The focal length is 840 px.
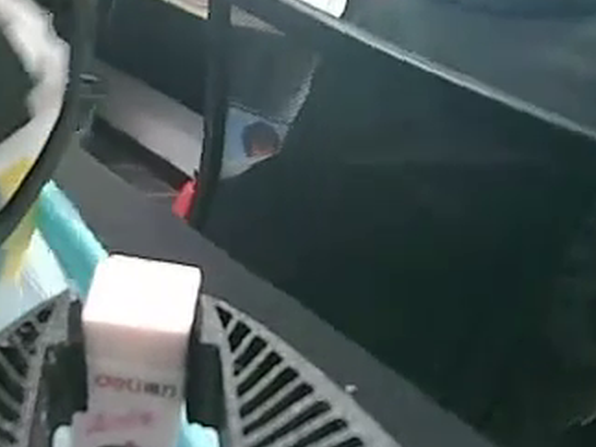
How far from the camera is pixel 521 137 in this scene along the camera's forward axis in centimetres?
67.9

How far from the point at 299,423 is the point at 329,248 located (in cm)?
68.4

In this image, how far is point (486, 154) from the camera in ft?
2.290

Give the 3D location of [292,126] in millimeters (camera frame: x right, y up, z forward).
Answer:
(-5, 93, 806)

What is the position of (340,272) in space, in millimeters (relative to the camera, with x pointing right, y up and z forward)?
(39, -45, 788)

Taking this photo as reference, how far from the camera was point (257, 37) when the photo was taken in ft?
2.651

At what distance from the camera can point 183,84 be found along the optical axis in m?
2.532

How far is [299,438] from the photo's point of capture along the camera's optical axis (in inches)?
3.85

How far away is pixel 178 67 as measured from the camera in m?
2.525

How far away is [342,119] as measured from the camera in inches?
29.90

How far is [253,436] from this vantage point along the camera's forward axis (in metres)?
0.098

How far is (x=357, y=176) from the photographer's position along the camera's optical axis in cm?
75.4

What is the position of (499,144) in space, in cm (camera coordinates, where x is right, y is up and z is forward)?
(15.8, 6.3, 69.1)

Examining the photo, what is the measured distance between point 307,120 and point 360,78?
7.7cm
